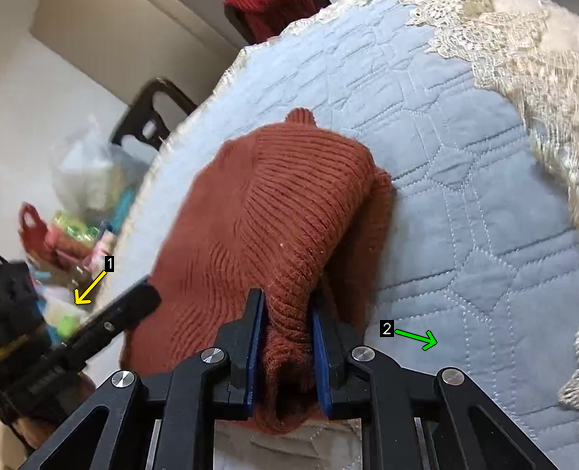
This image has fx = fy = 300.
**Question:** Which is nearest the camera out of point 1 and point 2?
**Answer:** Point 2

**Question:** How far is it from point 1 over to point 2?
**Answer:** 807 mm

